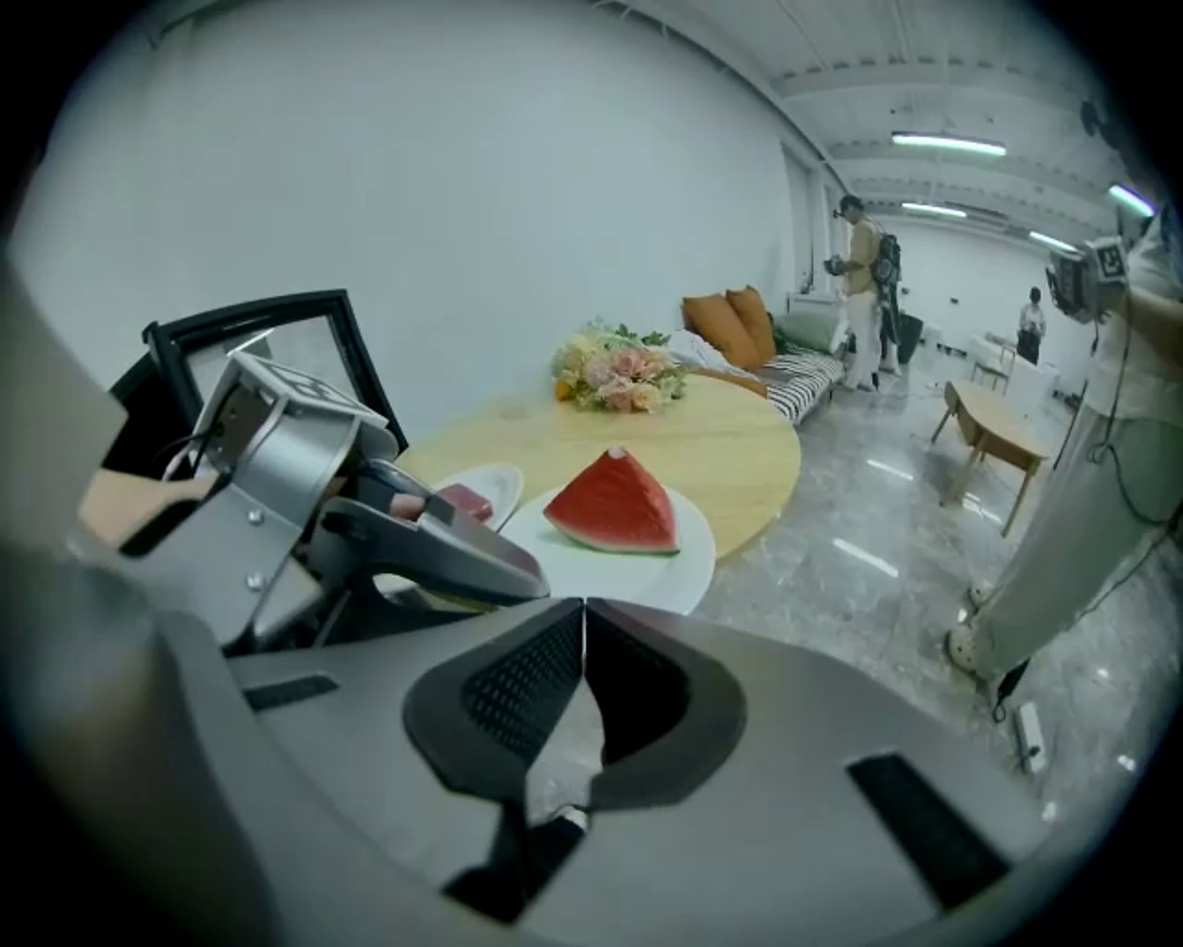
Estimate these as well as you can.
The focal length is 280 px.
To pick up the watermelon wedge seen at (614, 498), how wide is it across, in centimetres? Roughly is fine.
6 cm or so.
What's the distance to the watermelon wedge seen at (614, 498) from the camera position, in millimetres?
Estimated at 171 mm.
